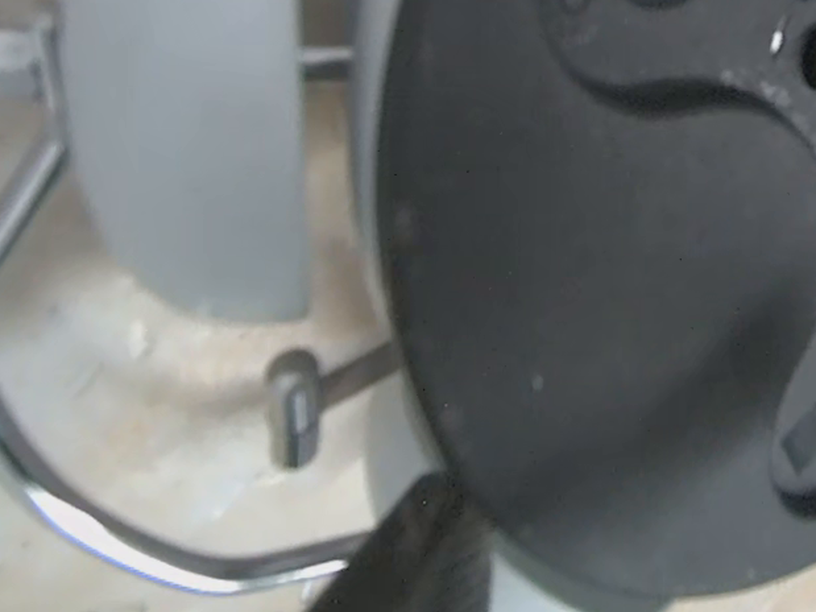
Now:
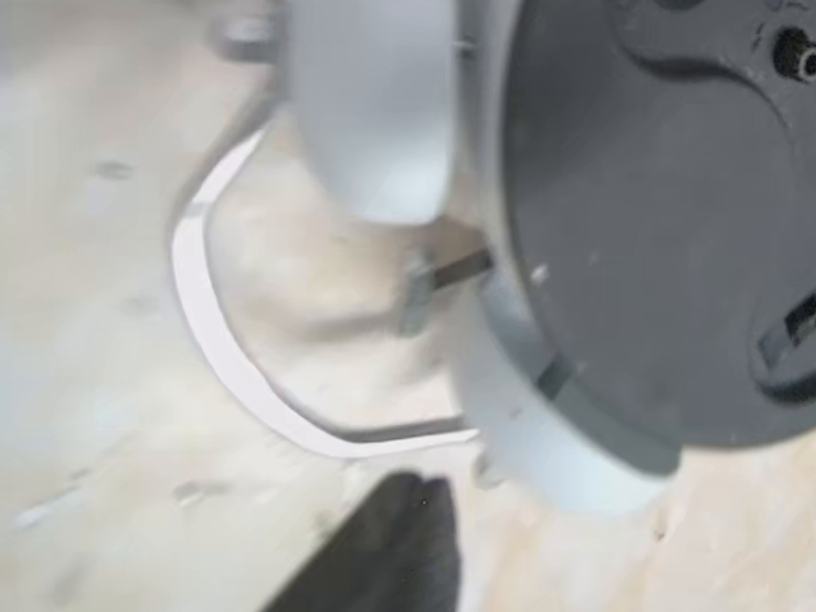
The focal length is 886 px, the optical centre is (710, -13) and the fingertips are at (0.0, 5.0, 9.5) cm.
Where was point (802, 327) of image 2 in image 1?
out of view
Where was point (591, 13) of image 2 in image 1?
[517, 24]
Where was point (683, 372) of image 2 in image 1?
[676, 507]
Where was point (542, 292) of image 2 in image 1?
[459, 440]
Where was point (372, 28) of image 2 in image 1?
[168, 53]
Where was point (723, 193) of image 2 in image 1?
[728, 266]
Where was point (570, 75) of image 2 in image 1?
[480, 127]
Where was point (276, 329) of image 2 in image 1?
[178, 406]
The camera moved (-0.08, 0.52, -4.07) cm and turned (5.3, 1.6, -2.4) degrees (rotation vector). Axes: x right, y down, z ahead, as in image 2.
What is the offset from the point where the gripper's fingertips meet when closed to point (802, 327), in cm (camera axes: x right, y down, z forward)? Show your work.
In image 1: out of view, so can't triangulate
Depth by eye ≈ 14.3 cm
Right of the camera ≈ 1.5 cm
Down from the camera ≈ 5.1 cm
Offset = (right, down, depth) − fingertips = (1.5, 5.1, 14.3) − (0.0, 5.0, 9.5) = (1.5, 0.1, 4.8) cm
Would closing now pinch that exact spot? no
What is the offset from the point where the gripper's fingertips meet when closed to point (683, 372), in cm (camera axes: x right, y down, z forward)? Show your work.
In image 1: (676, 507)
Lens distortion: small
With the camera's turn undone = (676, 507) rotated by (-5.3, -1.6, 2.4) degrees = (623, 622)
Parallax in y = 622 − 372 = 250 px
Pixels from centre = 622 − (-13) = 635 px
Depth = (focal length × move down − pixels from centre × move ahead) / parallax = (886 × 0.52 − 635 × (-4.07)) / 250 = (460.72 − (-2584.45)) / 250 = 3045.17 / 250 = 12.2 cm
Right of the camera ≈ -0.4 cm
Down from the camera ≈ 4.9 cm
Offset = (right, down, depth) − fingertips = (-0.4, 4.9, 12.2) − (0.0, 5.0, 9.5) = (-0.4, -0.1, 2.7) cm
Would closing now pinch that exact spot? no
